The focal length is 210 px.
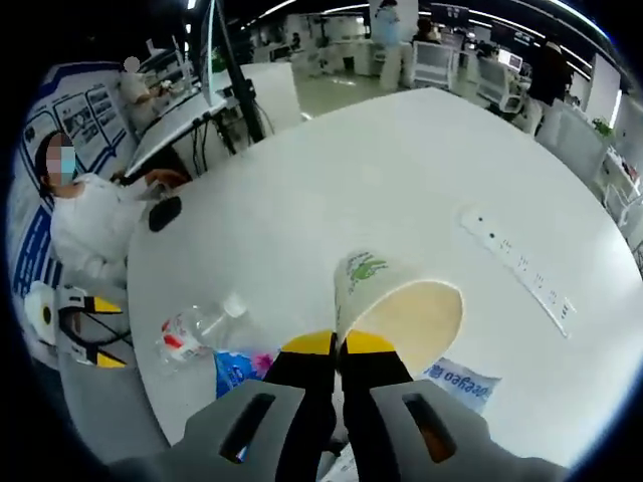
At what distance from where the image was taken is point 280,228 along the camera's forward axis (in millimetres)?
312

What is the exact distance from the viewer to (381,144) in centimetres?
41.7

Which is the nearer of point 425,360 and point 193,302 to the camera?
point 425,360

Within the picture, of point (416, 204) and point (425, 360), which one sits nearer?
point (425, 360)

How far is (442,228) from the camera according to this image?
28.3 centimetres

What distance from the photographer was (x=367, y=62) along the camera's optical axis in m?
3.035

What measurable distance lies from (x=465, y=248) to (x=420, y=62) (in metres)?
2.666

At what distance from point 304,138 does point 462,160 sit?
14.14 inches

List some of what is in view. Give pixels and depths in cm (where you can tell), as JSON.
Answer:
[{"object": "bottle", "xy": [196, 331], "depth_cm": 17.7}, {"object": "white power strip", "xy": [518, 266]}, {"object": "black mouse", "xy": [164, 213], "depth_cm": 34.8}, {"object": "cup", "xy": [397, 306], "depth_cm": 13.1}]

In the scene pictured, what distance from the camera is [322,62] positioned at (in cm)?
340.2

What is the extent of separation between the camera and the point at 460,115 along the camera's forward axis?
1.665 feet

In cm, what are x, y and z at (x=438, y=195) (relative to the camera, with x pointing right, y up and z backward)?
(17.4, 6.4, -32.1)

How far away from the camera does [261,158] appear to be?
0.433 metres

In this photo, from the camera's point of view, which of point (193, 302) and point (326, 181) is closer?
point (193, 302)

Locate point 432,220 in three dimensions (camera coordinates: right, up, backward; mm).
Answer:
(147, 20, -294)

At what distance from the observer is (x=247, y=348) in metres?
0.213

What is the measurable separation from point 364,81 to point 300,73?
1.509 m

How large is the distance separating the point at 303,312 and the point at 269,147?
0.389m
